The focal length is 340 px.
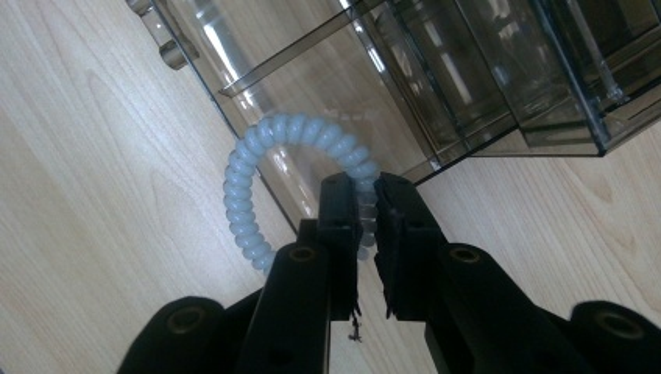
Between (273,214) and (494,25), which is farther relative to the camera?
(273,214)

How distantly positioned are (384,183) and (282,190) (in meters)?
0.100

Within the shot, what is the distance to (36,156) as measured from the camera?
0.175 m

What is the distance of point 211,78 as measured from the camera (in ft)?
0.494

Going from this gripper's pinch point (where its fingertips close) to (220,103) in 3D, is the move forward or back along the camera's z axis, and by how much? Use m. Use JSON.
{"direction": "forward", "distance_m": 0.020}

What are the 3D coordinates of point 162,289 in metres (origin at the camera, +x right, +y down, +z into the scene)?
(-0.093, 0.057, 0.187)

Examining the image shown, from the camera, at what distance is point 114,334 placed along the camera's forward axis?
18.7cm

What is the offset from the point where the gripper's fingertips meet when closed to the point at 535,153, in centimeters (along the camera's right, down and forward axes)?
(6.2, -1.8, 0.3)

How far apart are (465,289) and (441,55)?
6.34 inches

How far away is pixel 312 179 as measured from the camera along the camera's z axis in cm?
18.9

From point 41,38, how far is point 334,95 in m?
0.151

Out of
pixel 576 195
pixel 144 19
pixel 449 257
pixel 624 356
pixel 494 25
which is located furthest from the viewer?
pixel 576 195

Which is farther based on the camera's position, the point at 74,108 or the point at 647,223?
the point at 647,223

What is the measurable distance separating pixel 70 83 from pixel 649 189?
337 millimetres

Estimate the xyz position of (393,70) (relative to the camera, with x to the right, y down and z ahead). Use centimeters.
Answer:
(3.5, -6.4, 18.7)

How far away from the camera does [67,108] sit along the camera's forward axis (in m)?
0.175

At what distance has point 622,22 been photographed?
19.1 cm

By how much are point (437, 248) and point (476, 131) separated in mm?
140

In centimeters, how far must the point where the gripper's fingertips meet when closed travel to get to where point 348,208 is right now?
2.8

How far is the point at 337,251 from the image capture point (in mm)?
77

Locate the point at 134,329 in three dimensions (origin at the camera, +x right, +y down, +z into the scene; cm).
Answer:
(-10.9, 8.0, 18.8)

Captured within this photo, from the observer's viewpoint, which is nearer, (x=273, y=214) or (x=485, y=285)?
(x=485, y=285)

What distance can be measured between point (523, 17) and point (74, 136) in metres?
0.206

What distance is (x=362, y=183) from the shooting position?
0.103 meters

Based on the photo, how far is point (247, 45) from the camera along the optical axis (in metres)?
0.179

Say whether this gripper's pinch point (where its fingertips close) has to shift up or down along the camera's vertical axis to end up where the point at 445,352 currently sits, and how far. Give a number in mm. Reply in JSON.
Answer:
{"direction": "down", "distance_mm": 26}

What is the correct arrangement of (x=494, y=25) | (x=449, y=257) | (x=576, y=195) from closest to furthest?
(x=449, y=257) < (x=494, y=25) < (x=576, y=195)
